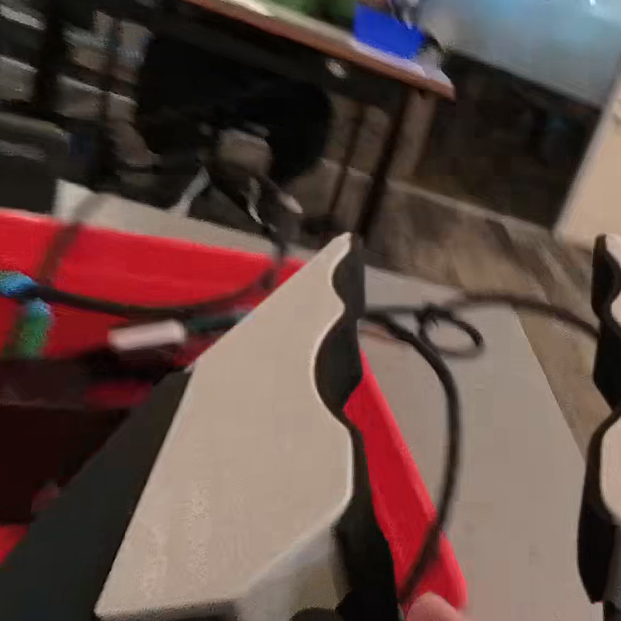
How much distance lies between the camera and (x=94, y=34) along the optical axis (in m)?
4.143

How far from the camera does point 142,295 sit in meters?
0.442

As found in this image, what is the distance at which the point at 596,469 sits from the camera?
0.234ft

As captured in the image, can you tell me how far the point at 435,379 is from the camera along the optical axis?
557mm

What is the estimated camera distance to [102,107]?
2.824 m

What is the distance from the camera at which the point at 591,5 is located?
11.336ft
